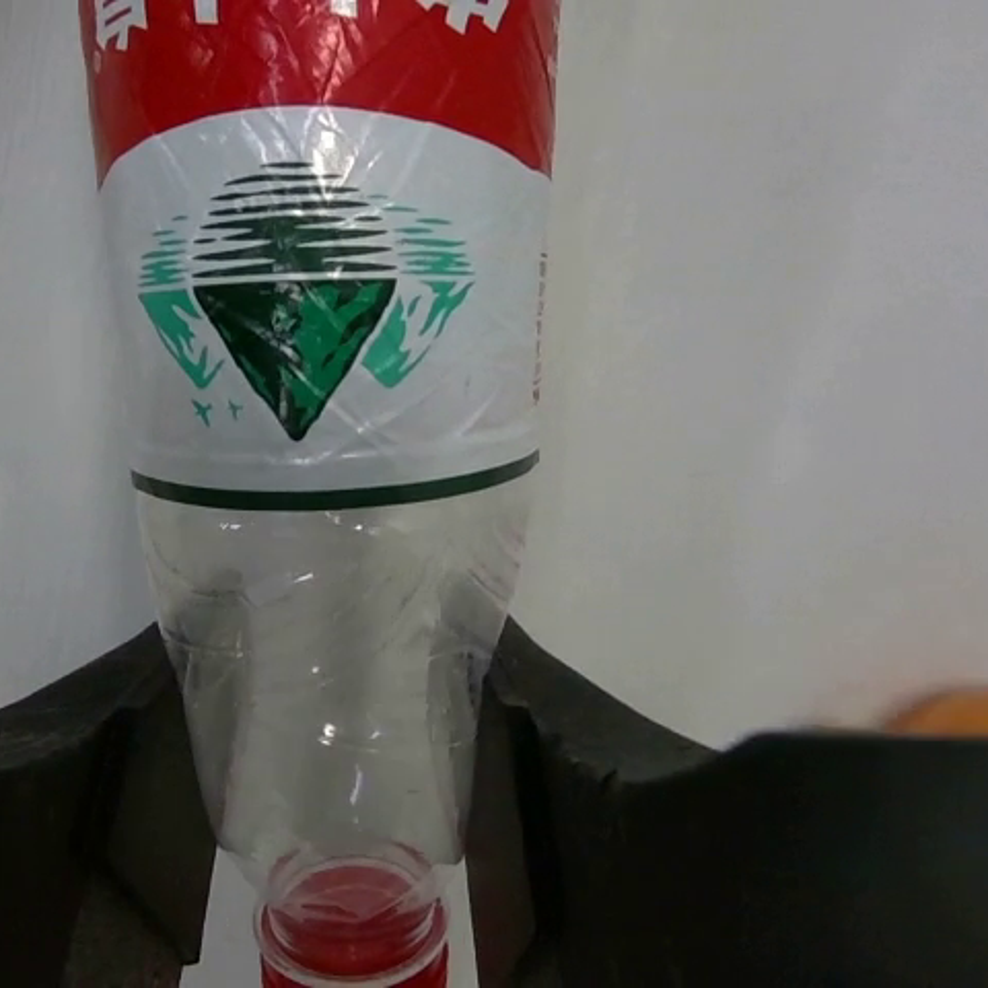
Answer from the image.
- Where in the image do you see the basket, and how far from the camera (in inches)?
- I can't see the basket here.
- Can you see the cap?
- Yes.
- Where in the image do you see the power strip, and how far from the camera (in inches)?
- This photo doesn't show any power strip.
